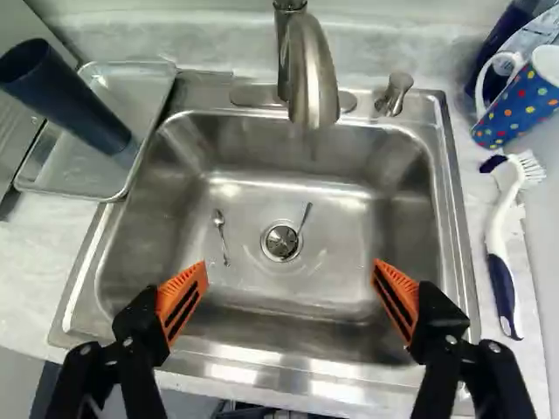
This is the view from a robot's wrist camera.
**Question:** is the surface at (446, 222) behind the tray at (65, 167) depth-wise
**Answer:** Nope.

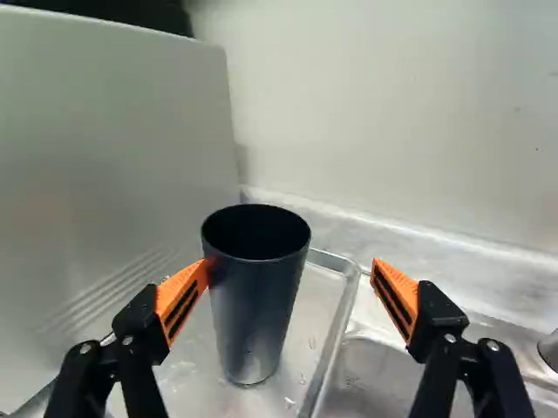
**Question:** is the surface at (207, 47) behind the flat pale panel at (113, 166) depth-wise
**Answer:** Yep.

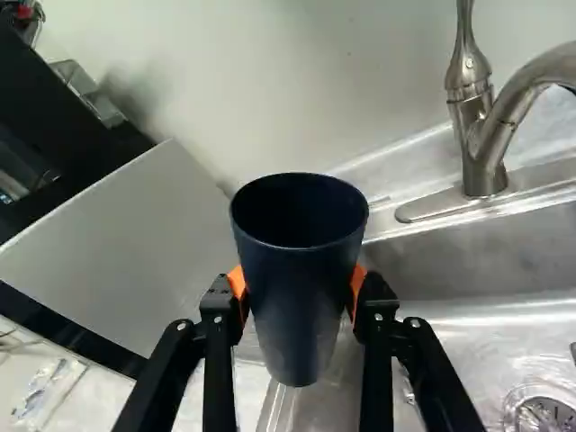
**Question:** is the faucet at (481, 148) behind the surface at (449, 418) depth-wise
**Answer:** Yep.

